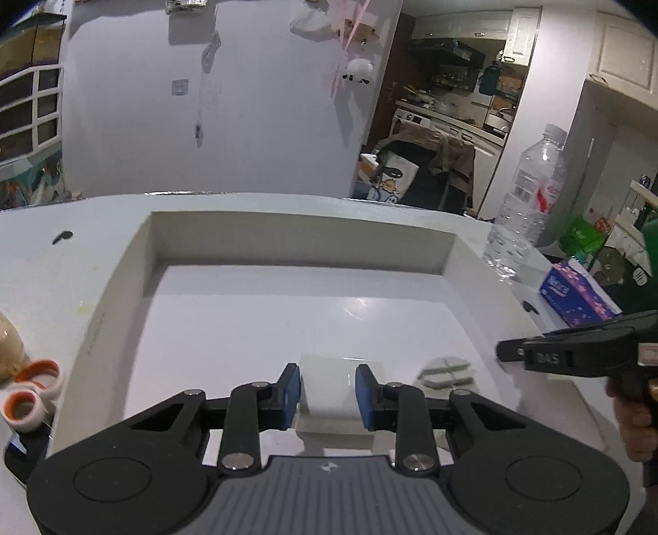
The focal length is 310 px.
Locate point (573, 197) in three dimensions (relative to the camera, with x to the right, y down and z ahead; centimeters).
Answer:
(141.6, -59.1, 127.3)

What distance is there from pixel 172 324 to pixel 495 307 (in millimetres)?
278

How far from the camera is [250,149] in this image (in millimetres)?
938

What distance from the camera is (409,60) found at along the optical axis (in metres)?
2.367

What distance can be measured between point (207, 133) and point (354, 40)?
581 mm

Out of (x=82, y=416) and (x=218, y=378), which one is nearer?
(x=82, y=416)

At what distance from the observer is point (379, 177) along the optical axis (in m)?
1.103

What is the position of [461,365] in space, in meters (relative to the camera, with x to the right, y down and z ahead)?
(0.096, 0.047, 0.203)

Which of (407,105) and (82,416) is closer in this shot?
(82,416)

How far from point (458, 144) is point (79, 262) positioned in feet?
4.193

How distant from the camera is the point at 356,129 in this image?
0.976m

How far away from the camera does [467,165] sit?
3.646ft

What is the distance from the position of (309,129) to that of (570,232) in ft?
5.239

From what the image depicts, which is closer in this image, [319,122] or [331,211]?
[331,211]

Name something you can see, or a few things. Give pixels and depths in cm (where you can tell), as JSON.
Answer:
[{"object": "white box", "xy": [304, 237], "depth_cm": 28.2}, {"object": "white charger block", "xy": [339, 390]}]

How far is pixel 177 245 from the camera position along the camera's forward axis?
0.834 feet

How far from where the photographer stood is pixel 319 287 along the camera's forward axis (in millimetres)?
274

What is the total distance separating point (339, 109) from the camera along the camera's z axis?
91.4 cm
